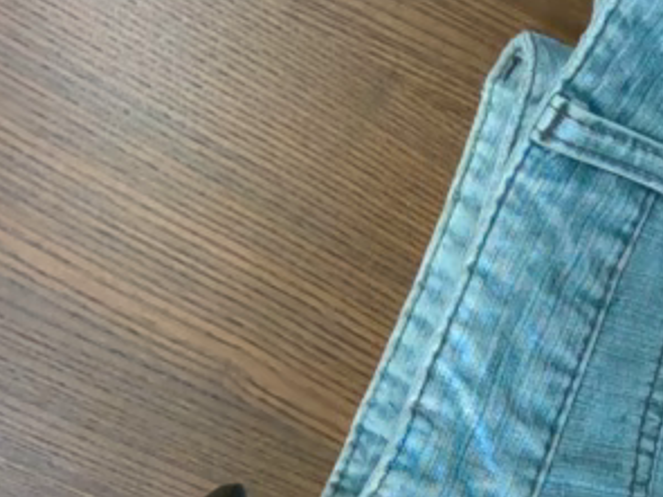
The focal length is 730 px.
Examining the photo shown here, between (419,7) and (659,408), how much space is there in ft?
0.423

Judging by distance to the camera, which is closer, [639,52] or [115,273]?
[639,52]

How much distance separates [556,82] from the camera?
174mm

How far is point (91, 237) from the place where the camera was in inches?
8.48

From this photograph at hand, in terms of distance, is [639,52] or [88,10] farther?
[88,10]

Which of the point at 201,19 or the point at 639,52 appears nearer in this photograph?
the point at 639,52

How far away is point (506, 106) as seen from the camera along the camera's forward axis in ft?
0.593

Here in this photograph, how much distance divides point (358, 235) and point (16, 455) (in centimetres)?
11.1

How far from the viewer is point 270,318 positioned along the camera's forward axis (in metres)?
0.212

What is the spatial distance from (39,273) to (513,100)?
13.6cm

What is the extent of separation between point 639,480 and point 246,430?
109 mm

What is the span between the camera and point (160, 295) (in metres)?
0.214

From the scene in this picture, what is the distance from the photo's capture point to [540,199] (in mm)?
176

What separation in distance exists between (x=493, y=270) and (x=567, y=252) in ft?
0.067

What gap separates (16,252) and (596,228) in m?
0.155

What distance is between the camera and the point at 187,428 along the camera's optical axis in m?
0.215

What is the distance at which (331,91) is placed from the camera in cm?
20.9

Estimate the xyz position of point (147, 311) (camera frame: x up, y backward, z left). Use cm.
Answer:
(-1.7, -21.5, 4.9)

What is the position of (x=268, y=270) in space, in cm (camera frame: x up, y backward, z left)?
(-0.6, -21.2, 1.6)

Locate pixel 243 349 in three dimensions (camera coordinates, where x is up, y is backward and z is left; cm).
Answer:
(-2.8, -21.3, 2.3)

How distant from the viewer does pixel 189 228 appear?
213 mm
